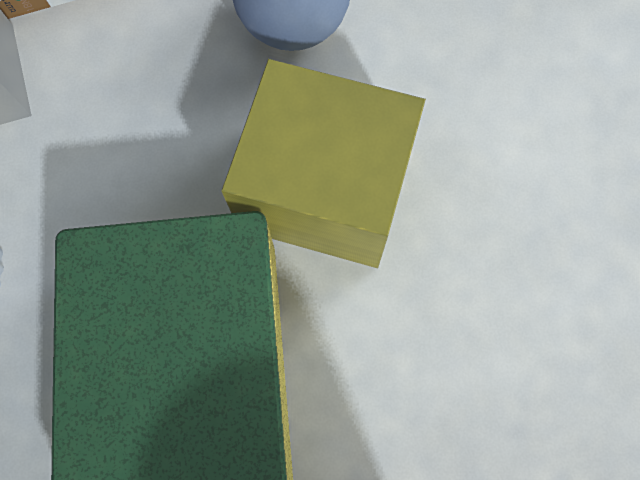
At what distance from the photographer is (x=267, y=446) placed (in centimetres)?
17.6

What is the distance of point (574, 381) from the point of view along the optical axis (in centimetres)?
21.5

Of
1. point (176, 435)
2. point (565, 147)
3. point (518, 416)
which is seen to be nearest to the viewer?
point (176, 435)

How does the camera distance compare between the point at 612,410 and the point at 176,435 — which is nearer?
the point at 176,435

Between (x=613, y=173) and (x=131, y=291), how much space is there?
17.1cm

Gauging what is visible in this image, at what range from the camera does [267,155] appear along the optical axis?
196 mm

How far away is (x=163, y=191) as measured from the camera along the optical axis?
23.6cm

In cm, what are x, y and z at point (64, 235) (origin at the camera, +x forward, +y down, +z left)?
(19.3, -0.1, 7.6)

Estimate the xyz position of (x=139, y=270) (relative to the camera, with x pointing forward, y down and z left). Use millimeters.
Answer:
(190, 9, 53)

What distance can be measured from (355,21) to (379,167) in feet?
0.287

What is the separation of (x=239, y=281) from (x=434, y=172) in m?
0.088

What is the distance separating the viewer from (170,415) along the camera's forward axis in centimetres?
17.9

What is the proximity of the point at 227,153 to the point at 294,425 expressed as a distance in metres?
0.099

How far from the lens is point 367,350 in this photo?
219 millimetres

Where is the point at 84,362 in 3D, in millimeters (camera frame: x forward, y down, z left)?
(183, 34, 66)

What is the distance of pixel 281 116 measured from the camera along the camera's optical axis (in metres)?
0.199

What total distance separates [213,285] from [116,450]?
0.169 feet

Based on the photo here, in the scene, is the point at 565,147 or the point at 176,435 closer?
the point at 176,435

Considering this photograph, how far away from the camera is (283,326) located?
222 mm

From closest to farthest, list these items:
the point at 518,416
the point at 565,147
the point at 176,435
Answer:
the point at 176,435 → the point at 518,416 → the point at 565,147

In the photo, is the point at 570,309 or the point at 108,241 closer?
the point at 108,241

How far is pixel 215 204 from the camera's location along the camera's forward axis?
23.4cm
